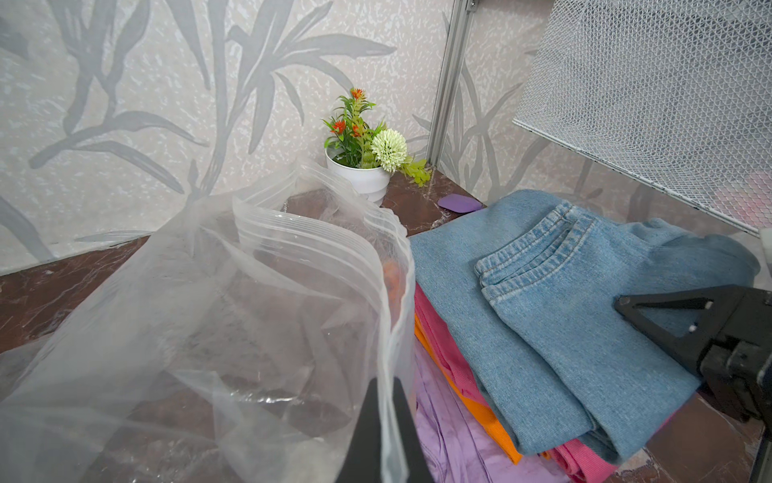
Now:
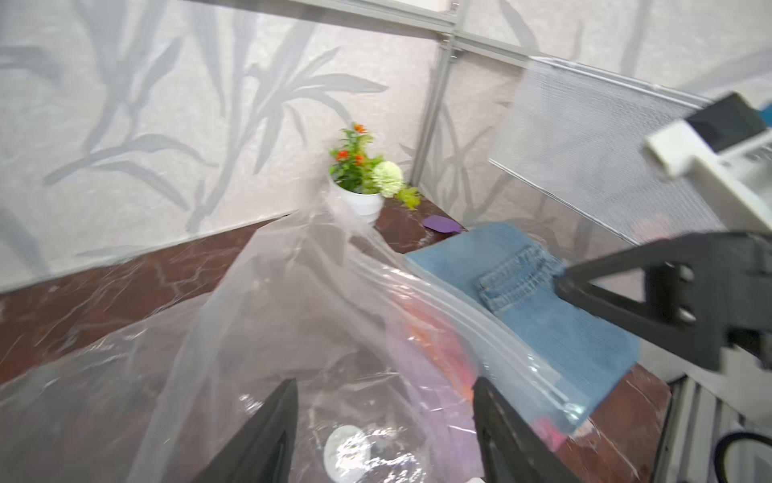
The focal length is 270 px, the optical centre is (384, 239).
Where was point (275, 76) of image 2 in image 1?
[260, 40]
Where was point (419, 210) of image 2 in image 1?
[434, 189]
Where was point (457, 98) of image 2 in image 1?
[479, 55]
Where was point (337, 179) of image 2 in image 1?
[337, 155]
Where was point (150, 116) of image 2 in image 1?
[128, 90]
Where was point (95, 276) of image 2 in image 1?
[89, 260]
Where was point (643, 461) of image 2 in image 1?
out of view
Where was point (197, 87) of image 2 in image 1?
[174, 56]
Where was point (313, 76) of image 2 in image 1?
[305, 38]
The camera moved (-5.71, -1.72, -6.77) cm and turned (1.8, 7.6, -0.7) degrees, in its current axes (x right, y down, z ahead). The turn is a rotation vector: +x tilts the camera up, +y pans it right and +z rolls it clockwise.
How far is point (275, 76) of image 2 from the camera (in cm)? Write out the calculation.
Same point in image 1: (260, 40)
Lens distortion: small, but non-square pixels can throw off triangulation
Depth by eye: about 48.1 cm
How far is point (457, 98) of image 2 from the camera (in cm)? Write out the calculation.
Same point in image 1: (479, 55)
Lens distortion: small, but non-square pixels can throw off triangulation
Depth by eye: about 69.8 cm
